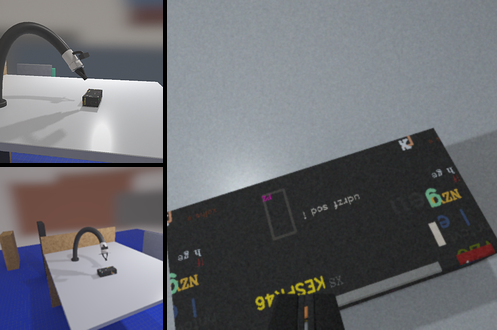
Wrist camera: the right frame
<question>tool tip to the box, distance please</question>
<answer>Roughly 7.3 cm.</answer>
